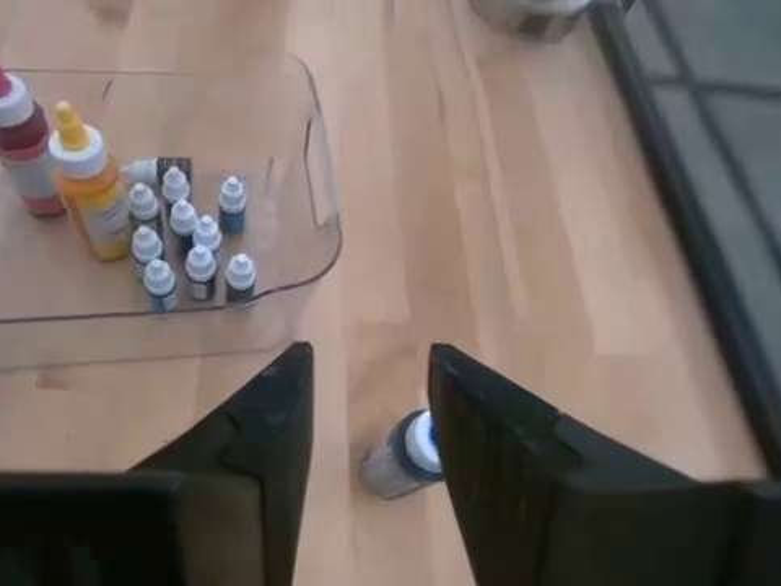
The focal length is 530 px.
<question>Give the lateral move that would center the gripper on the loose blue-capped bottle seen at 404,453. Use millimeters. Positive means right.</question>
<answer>26</answer>
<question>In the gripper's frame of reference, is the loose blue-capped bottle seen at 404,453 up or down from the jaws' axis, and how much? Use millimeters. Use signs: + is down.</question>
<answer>101</answer>
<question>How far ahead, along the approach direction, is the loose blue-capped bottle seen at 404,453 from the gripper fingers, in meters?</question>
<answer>0.110</answer>
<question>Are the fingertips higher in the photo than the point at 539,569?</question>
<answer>yes</answer>
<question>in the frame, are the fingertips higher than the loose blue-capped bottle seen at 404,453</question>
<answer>yes</answer>
